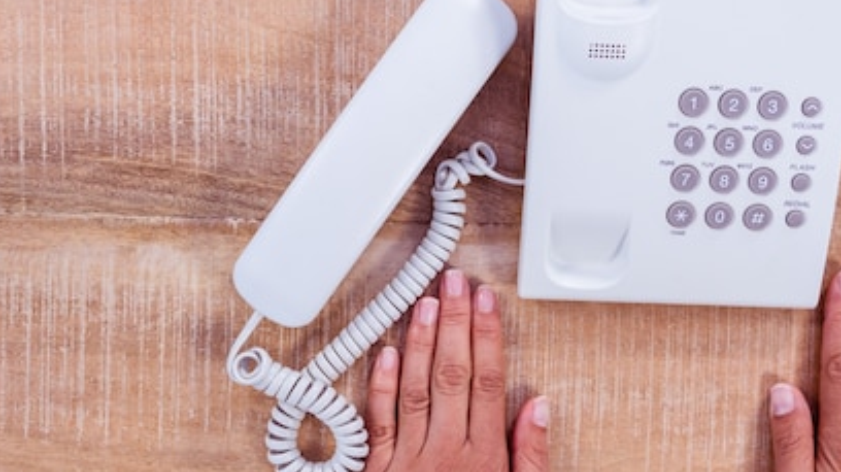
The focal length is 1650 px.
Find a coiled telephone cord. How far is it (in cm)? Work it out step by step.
Pixel: (353, 343)
Edge pixels: (271, 462), (489, 149)
Size in pixels = sqrt((489 - 271)^2 + (462 - 149)^2) = 381 px
Physical size: about 18.5 cm
Depth = focal length * physical size / size in pixels = 1650 * 18.5 / 381 = 80.1 cm
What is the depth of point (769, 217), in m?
0.760
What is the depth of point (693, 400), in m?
0.812
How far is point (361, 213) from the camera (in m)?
0.746
